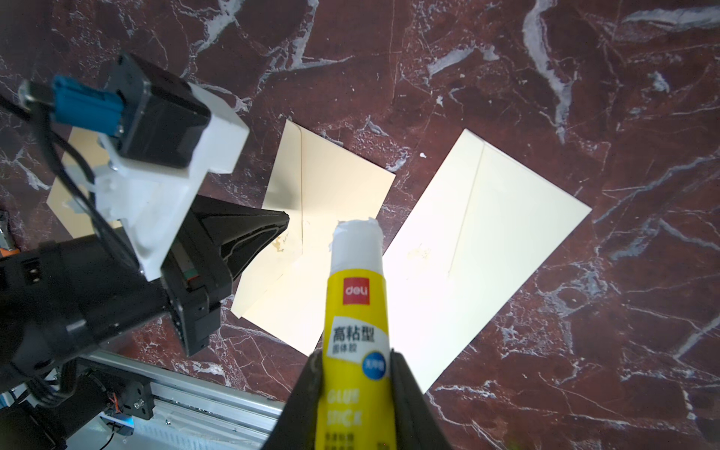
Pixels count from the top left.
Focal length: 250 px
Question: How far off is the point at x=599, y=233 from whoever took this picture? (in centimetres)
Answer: 20 cm.

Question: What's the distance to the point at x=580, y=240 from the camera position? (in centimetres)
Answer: 20 cm.

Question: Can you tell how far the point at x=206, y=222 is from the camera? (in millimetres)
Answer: 165 mm.

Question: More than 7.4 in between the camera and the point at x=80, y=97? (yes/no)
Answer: No.

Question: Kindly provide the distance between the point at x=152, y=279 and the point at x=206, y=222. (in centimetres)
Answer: 4 cm.

